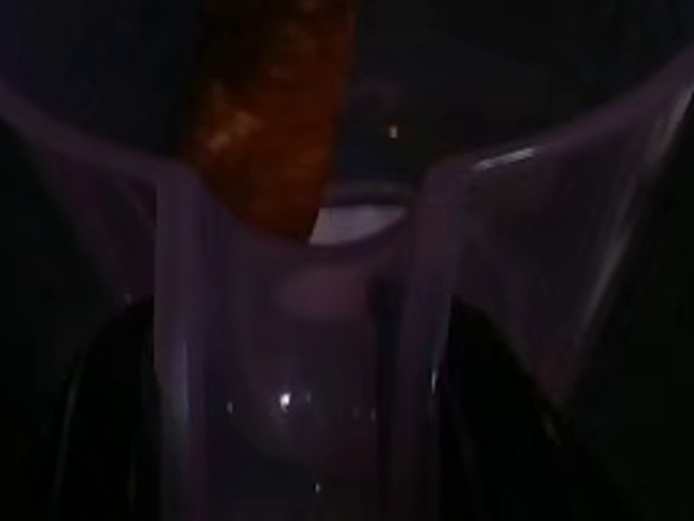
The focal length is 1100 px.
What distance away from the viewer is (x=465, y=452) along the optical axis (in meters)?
0.08

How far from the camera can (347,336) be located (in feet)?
0.30

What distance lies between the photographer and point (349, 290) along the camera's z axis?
0.09 m

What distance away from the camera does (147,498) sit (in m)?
0.08

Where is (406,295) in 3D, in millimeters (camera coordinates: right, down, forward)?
(4, 3, 86)

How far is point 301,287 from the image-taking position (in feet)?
0.29

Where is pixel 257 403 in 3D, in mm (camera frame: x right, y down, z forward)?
(-8, 12, 91)

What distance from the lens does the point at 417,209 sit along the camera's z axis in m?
0.09

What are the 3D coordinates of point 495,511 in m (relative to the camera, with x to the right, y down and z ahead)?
(0.010, 0.017, 0.078)

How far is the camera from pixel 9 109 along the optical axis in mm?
101

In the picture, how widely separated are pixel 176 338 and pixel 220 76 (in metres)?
0.03

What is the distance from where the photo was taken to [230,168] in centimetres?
11.0

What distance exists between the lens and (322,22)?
10.4cm
